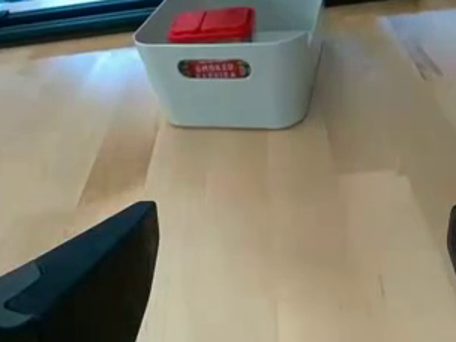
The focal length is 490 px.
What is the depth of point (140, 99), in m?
0.459
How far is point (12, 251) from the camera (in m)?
0.321
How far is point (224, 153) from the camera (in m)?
0.376
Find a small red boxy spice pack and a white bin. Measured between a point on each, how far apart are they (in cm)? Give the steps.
Small red boxy spice pack: pixel (210, 26), depth ≈ 36.5 cm
White bin: pixel (261, 101), depth ≈ 36.4 cm
Difference in the image plane ≈ 6.8 cm
Depth difference = 36.5 - 36.4 = 0.1 cm
Total distance = sqrt(difference in the image plane^2 + depth difference^2) = sqrt(6.8^2 + 0.1^2) = 6.8 cm
